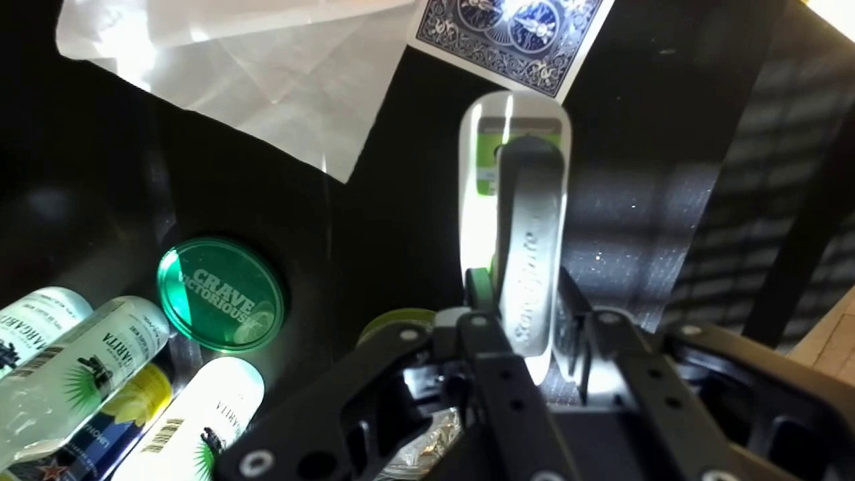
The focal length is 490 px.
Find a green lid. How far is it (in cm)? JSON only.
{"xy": [224, 301], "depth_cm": 33.0}
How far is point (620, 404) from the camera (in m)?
0.10
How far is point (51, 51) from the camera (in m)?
0.28
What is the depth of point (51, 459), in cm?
27.4
